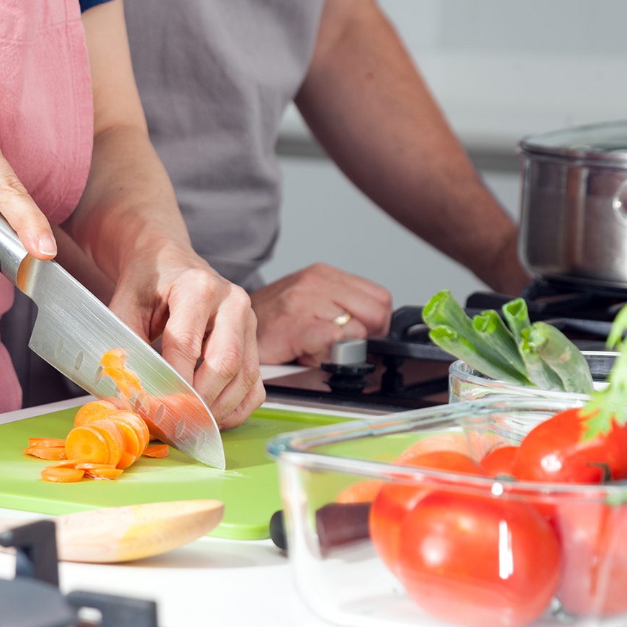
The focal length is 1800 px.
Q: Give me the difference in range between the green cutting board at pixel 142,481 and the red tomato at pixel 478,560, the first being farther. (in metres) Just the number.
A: 0.37
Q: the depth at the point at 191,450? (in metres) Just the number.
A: 1.37
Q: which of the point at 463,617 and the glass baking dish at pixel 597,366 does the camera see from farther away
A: glass baking dish at pixel 597,366
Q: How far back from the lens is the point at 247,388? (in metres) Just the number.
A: 1.49
